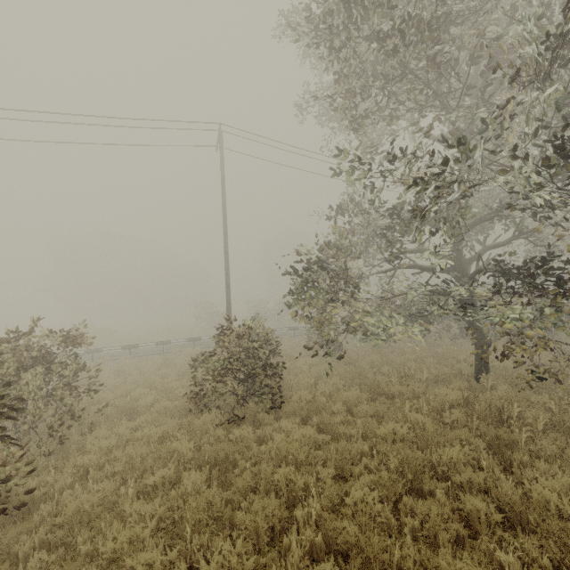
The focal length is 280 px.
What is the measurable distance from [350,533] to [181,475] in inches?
140

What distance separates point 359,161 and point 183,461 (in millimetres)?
6687

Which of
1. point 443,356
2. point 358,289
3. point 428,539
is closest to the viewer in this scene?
point 428,539

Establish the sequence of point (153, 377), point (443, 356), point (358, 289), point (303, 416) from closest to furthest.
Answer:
1. point (303, 416)
2. point (358, 289)
3. point (153, 377)
4. point (443, 356)

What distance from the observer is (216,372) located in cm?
729

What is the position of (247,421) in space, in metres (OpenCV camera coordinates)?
(-1.02, 3.69, 7.70)

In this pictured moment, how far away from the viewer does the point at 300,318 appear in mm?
8156

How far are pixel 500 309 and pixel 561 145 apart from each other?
319 centimetres

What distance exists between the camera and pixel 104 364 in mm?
15719

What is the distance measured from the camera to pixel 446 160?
12.3 ft

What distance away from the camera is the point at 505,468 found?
5.49 meters

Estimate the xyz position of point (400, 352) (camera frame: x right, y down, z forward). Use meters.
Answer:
(5.86, 3.42, 14.48)

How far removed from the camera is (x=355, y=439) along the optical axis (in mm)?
6586

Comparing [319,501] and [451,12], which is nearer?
[319,501]

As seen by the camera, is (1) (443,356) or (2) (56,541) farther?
(1) (443,356)

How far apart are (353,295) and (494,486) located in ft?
16.5

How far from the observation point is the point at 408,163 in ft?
16.2

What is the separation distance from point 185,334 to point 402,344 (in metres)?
21.6

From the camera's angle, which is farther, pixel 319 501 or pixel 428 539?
pixel 319 501

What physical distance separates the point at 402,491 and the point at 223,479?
3348 mm

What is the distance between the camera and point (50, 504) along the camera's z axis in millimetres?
4668
